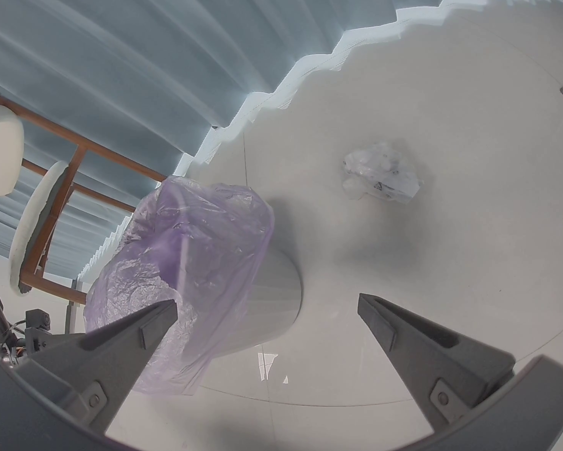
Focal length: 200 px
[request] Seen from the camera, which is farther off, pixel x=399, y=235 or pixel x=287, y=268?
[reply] pixel x=287, y=268
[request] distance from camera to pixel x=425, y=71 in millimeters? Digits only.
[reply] 304
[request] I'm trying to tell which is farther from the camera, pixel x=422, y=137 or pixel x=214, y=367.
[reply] pixel x=214, y=367
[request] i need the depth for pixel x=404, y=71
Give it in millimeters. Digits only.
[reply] 335
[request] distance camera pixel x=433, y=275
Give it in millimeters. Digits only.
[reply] 233
